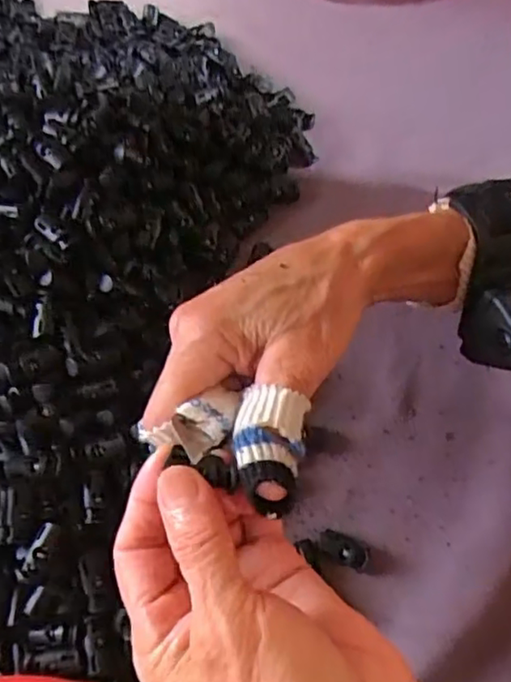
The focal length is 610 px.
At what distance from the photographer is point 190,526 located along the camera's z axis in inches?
8.07

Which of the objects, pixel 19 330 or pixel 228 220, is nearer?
pixel 19 330

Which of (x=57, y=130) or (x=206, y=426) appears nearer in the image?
(x=206, y=426)

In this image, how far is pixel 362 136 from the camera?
436 millimetres

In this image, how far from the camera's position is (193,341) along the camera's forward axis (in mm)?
230

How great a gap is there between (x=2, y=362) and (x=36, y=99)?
176mm

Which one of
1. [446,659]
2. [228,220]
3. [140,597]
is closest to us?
[140,597]

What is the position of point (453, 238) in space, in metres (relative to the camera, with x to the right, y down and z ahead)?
(0.090, -0.047, 0.276)

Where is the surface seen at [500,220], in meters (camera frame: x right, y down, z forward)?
(0.113, -0.056, 0.279)

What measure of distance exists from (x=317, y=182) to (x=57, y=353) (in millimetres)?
208

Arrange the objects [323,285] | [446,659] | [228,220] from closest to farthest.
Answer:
[323,285] → [446,659] → [228,220]

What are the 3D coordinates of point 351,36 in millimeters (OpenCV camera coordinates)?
(76, -242, 475)

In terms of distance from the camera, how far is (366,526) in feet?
1.105

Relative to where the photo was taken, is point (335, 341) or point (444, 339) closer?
point (335, 341)

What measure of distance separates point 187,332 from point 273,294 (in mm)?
36

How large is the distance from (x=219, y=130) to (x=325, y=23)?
0.541 ft

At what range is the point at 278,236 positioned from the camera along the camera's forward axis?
405 millimetres

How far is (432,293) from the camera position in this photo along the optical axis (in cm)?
29.2

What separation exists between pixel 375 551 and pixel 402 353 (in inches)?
4.59

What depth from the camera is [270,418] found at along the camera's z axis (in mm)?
220

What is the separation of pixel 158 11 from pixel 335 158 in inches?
7.14

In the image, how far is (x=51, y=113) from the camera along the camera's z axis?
381 millimetres

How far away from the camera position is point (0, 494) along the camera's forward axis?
1.003 ft
